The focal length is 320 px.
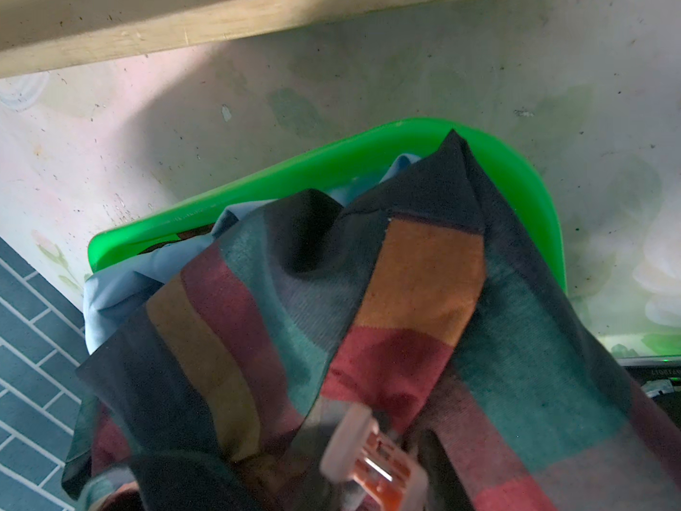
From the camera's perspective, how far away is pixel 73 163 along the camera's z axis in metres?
0.401

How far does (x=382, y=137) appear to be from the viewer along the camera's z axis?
0.143 m

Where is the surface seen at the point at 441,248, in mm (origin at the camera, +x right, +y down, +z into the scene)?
(31, -2, 95)

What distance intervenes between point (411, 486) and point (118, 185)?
16.97 inches

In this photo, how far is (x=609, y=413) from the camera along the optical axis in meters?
0.085

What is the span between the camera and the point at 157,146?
13.06 inches

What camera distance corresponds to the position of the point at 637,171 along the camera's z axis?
18.2cm

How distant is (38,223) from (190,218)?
44.6 centimetres

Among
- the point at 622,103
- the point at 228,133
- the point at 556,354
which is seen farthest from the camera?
the point at 228,133

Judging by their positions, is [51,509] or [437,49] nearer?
[437,49]

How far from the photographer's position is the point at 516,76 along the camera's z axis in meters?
0.183

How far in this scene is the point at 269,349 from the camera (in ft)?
0.406

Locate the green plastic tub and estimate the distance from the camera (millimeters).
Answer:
(356,157), 152 millimeters

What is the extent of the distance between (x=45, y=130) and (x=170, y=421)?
0.392m

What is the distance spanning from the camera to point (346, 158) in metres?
0.154

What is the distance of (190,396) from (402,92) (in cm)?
20.2

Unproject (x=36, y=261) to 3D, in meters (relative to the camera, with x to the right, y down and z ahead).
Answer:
(-0.501, 0.010, 0.595)

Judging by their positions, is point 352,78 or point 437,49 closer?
point 437,49
